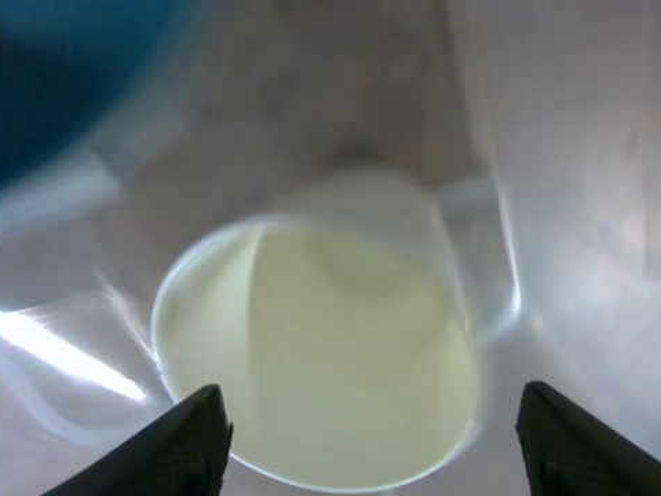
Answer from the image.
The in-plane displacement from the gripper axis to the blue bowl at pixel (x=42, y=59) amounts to 4.8 inches left and 2.5 inches up.
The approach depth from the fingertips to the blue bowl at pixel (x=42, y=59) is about 4.0 inches.
